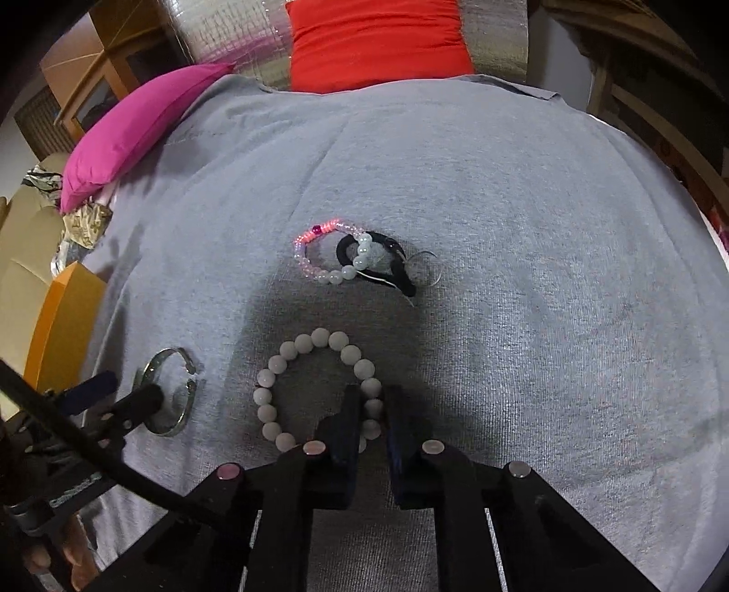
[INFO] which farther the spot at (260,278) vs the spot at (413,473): spot at (260,278)
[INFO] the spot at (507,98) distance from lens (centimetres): 26
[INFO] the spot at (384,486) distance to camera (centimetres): 11
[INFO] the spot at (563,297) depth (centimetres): 13
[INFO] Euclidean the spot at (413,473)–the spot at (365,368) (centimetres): 7
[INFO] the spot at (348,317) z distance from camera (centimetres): 15
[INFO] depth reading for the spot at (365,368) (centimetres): 13
